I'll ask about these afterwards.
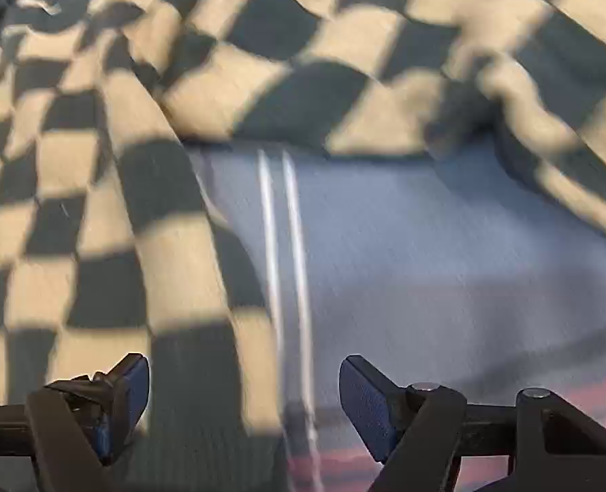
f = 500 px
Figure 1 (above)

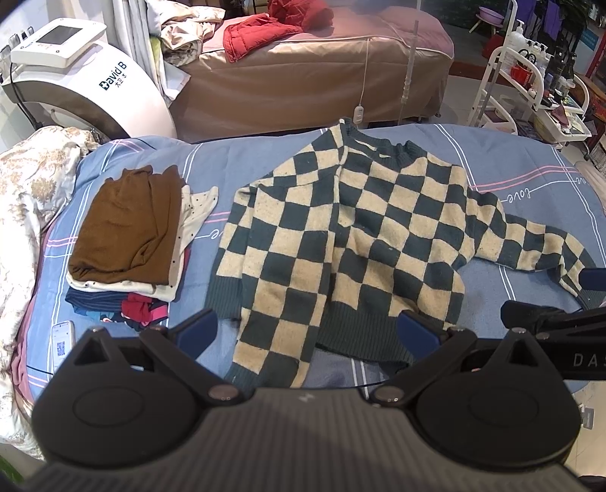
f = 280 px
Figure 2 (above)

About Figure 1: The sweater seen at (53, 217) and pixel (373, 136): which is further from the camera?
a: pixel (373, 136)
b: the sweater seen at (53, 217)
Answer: b
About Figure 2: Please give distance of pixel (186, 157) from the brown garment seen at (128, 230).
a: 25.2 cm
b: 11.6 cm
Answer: a
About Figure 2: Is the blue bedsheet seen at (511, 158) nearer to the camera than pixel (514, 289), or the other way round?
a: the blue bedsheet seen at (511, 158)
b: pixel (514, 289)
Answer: b
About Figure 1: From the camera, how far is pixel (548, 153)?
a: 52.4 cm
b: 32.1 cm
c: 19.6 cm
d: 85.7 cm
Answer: c
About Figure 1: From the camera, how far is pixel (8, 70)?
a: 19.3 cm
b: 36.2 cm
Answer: b
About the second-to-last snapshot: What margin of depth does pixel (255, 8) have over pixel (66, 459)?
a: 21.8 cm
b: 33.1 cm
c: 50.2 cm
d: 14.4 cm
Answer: a
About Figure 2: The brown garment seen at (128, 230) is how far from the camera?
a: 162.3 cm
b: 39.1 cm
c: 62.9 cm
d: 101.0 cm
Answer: b
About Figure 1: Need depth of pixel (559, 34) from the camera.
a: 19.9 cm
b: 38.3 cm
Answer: a
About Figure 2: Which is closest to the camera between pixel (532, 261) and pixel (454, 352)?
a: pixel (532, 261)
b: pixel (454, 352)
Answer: b
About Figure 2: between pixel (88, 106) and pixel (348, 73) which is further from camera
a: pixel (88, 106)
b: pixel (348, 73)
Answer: b
